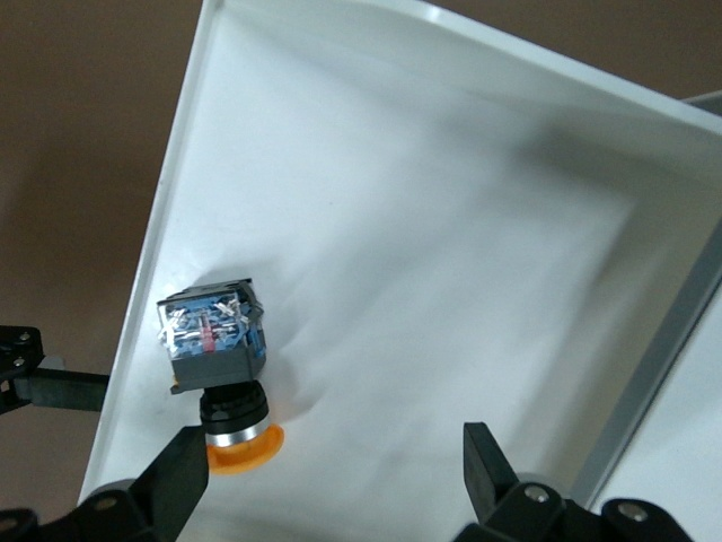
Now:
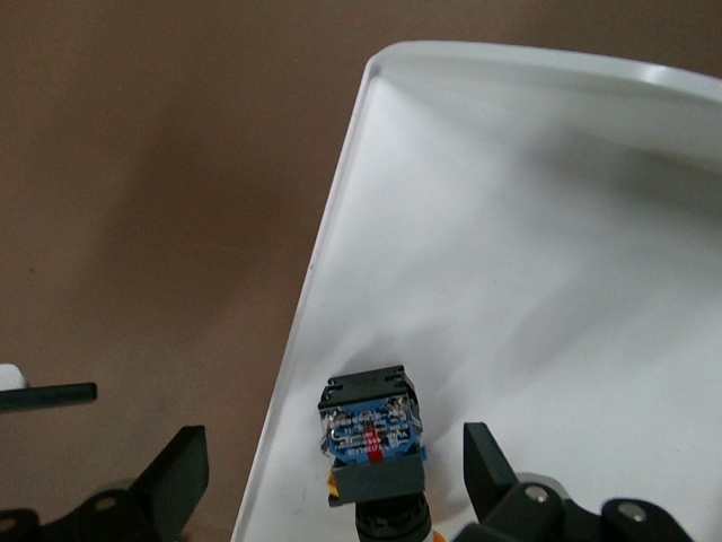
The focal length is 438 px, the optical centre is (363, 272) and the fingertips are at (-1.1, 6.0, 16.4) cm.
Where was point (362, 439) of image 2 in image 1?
[197, 333]
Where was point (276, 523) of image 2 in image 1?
[141, 421]
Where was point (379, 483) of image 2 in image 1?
[213, 372]
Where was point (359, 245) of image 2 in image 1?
[208, 166]
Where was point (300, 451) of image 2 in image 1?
[160, 353]
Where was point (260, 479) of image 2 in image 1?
[122, 380]
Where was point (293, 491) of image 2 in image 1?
[157, 392]
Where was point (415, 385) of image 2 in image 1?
[259, 294]
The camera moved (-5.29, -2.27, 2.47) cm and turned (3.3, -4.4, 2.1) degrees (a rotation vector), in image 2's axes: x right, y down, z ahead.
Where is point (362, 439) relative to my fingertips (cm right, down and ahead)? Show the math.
Match in image 1: (197, 333)
Lens distortion: small
Corrected for the turn = (197, 333) rotated by (-3.3, 4.4, -2.1) degrees = (236, 362)
Disparity in x = 236 - 362 = -126 px
Pixels from centre = 236 - 363 = -127 px
Depth = (focal length * move right - pixels from centre * move ahead) / disparity = (438 * (-5.29) - (-127) * 2.47) / (-126) = (-2317.02 - (-313.69)) / (-126) = -2003.33 / (-126) = 15.9 cm
Right of the camera = (x - centre x) * depth / focal length = (362 - 363) * 15.9 / 438 = 0.0 cm
Down from the camera = (y - centre y) * depth / focal length = (439 - 272) * 15.9 / 438 = 6.1 cm
Offset = (right, down, depth) - fingertips = (0.0, 6.1, 15.9) - (-1.1, 6.0, 16.4) = (1.1, 0.1, -0.5) cm
Between the fingers? yes
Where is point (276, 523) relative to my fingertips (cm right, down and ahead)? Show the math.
Match in image 1: (141, 421)
Lens distortion: small
Corrected for the turn = (141, 421) rotated by (-3.3, 4.4, -2.1) degrees = (183, 451)
Disparity in x = 183 - 276 = -93 px
Pixels from centre = 183 - 363 = -180 px
Depth = (focal length * move right - pixels from centre * move ahead) / disparity = (438 * (-5.29) - (-180) * 2.47) / (-93) = (-2317.02 - (-444.6)) / (-93) = -1872.42 / (-93) = 20.1 cm
Right of the camera = (x - centre x) * depth / focal length = (276 - 363) * 20.1 / 438 = -4.0 cm
Down from the camera = (y - centre y) * depth / focal length = (523 - 272) * 20.1 / 438 = 11.5 cm
Offset = (right, down, depth) - fingertips = (-4.0, 11.5, 20.1) - (-1.1, 6.0, 16.4) = (-2.9, 5.5, 3.7) cm
Between the fingers? no
